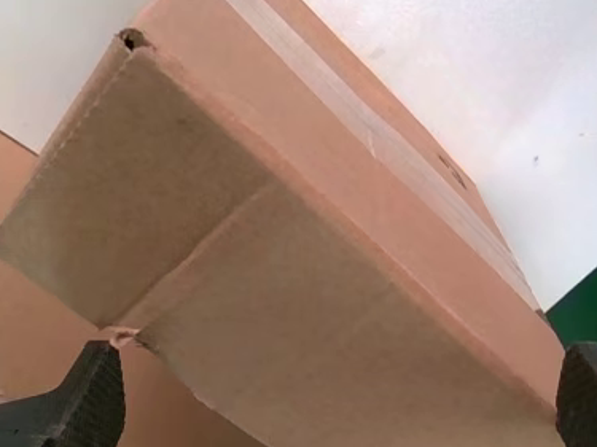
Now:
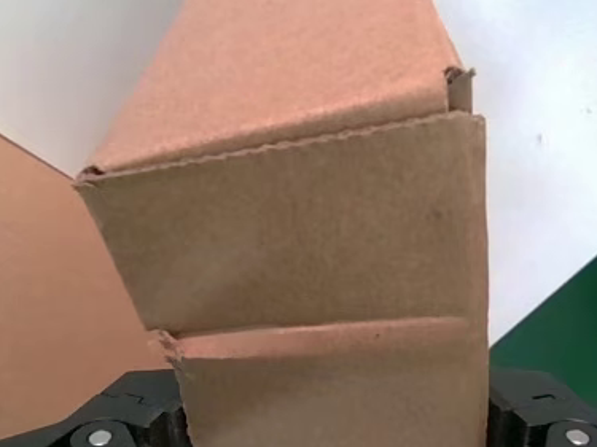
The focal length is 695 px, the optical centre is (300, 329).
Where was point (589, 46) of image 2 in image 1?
[581, 75]
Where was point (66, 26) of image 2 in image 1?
[99, 54]
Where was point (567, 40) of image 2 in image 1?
[561, 69]
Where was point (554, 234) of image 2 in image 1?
[552, 250]
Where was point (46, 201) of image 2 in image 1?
hidden
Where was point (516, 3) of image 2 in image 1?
[513, 36]
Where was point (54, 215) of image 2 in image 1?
hidden
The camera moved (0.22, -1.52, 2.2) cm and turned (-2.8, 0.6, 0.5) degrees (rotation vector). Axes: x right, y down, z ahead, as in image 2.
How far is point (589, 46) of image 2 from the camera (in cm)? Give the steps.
In image 1: (581, 75)
Lens distortion: small
Without the rotation = (581, 75) rotated by (2.8, -0.6, -0.5) degrees = (576, 34)
Disparity in x = 576 - 589 = -13 px
Pixels from centre = 576 - 300 = 276 px
Depth = (focal length * move right - pixels from centre * move ahead) / disparity = (695 * 0.22 - 276 * 2.2) / (-13) = (152.9 - 607.2) / (-13) = -454.3 / (-13) = 34.9 cm
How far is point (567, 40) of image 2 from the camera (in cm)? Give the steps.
In image 1: (561, 69)
Lens distortion: small
Without the rotation = (561, 69) rotated by (2.8, -0.6, -0.5) degrees = (555, 28)
Disparity in x = 555 - 567 = -12 px
Pixels from centre = 555 - 300 = 255 px
Depth = (focal length * move right - pixels from centre * move ahead) / disparity = (695 * 0.22 - 255 * 2.2) / (-12) = (152.9 - 561) / (-12) = -408.1 / (-12) = 34.0 cm
